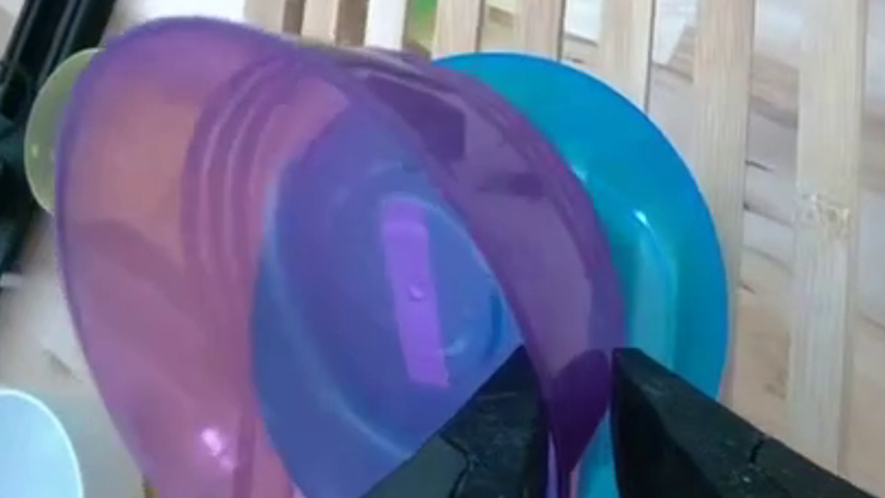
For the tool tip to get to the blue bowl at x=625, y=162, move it 0.5 inches to the right, 0.9 inches up and 1.8 inches forward.
